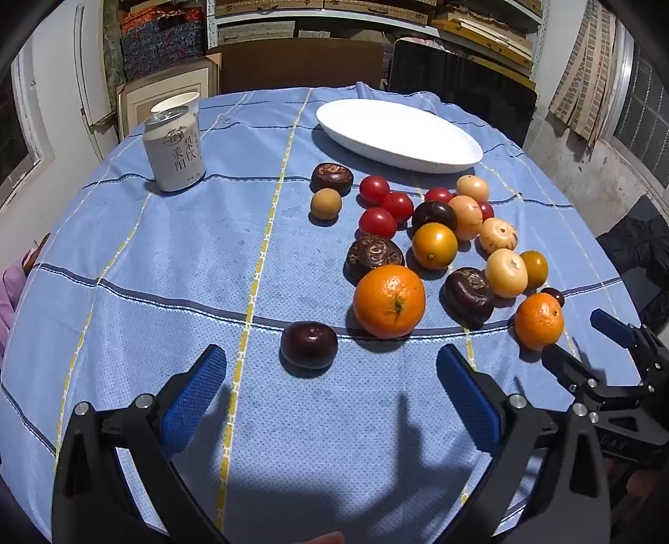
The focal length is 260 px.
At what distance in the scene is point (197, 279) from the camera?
0.18 m

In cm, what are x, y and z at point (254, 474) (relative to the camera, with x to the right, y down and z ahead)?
(-4.2, 11.2, 10.8)

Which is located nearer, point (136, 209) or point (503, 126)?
point (136, 209)

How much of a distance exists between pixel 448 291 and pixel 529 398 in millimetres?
114

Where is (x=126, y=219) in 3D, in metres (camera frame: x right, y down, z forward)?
(-0.231, -0.064, 0.220)

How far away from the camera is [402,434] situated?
0.419ft

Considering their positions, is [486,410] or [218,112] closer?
[486,410]

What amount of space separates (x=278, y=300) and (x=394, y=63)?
1.36 m

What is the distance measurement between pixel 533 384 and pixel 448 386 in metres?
0.13

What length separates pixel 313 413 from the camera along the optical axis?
135 millimetres

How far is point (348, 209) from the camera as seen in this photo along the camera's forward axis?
0.798ft

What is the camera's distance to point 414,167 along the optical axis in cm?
26.7

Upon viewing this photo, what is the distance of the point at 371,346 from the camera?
0.16 metres

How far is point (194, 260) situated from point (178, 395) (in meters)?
0.15

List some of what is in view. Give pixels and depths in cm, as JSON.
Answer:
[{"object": "blue checked cloth", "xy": [167, 260], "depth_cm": 19.2}, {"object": "dark plum", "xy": [308, 344], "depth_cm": 13.5}, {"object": "paper cup", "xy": [178, 101], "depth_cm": 25.0}, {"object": "drink can", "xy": [174, 149], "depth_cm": 20.9}]

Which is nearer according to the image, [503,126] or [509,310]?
[509,310]

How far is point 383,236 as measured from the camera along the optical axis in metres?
0.20

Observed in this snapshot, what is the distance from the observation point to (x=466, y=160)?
0.32m
